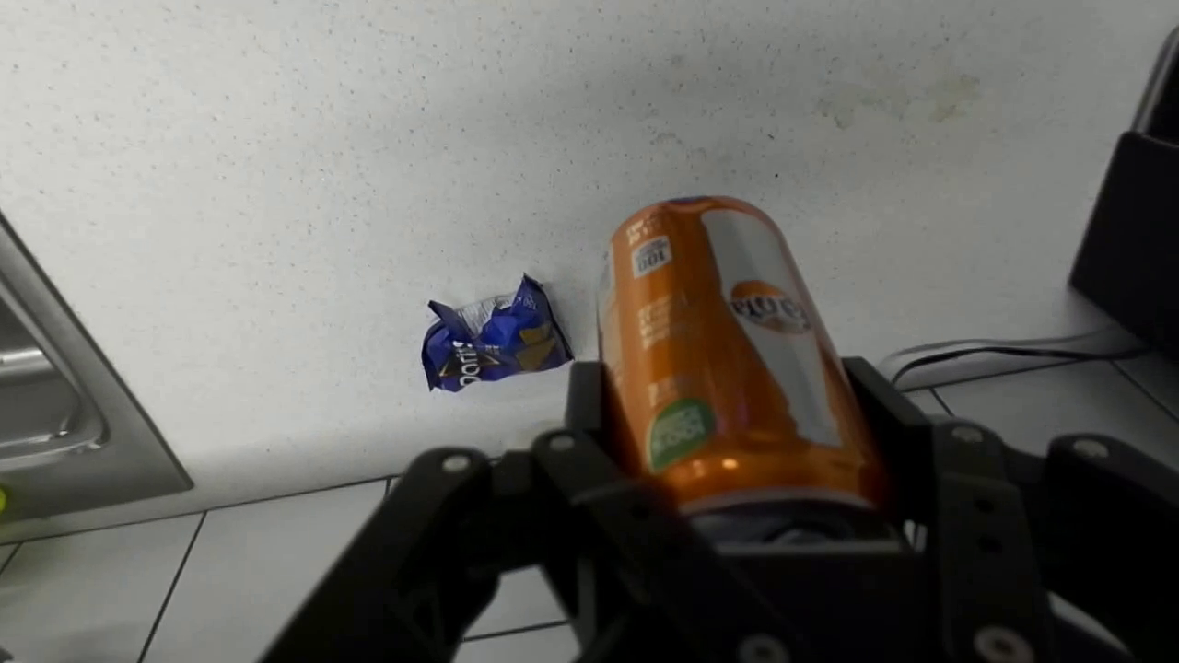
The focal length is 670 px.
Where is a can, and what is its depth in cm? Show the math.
Location: (700, 312)
Opposite edges: (605, 367), (833, 349)
Span in the image = √((833 - 605)² + (367 - 349)²) = 229 px
Physical span ≈ 5.0 cm
Depth = focal length · physical span / span in the image = 670 · 5.0 / 229 = 14.6 cm
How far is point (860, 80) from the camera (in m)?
0.537
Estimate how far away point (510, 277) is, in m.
0.607
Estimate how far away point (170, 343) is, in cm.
60.4
